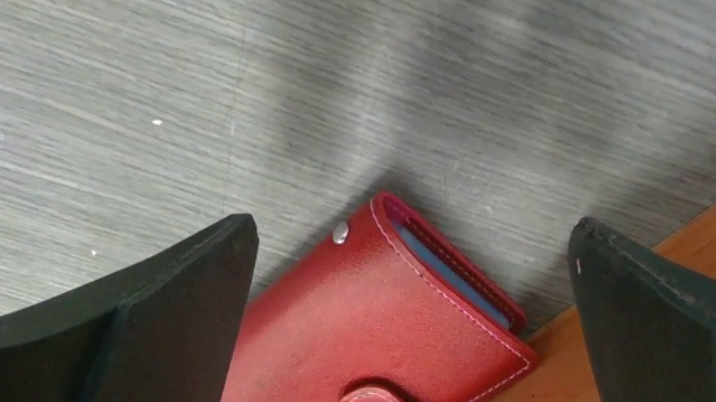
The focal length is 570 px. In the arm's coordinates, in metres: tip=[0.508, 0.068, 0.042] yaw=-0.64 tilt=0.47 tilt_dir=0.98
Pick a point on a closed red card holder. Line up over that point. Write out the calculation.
Closed red card holder: at (375, 361)
Where the gripper would land: (410, 184)
Gap right in the image ~ -0.012 m
Gap up in the image ~ -0.055 m
Image right, in the arm's axes = (cos(yaw), sin(yaw)) = (cos(-0.64), sin(-0.64)) = (0.802, -0.597)
Image up, in the arm's axes = (-sin(yaw), cos(yaw)) = (0.597, 0.802)
Move = gap right * image right + gap up * image up = -0.012 * (0.802, -0.597) + (-0.055) * (0.597, 0.802) = (-0.042, -0.037) m
Goal = tip + move = (0.508, 0.068) + (-0.042, -0.037) = (0.466, 0.031) m
Distance to move = sqrt((-0.042)**2 + (-0.037)**2) = 0.056 m
Lined up before the move (within 0.02 m)? 0.056 >= 0.02, so no
